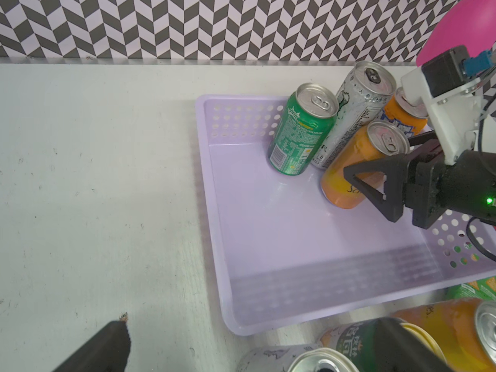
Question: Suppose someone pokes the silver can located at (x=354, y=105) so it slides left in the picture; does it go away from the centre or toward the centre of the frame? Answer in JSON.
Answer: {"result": "toward the centre"}

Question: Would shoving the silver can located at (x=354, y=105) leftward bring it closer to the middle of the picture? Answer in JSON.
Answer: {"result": "yes"}

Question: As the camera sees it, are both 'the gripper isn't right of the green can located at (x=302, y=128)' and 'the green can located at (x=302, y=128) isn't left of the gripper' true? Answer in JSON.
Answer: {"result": "yes"}

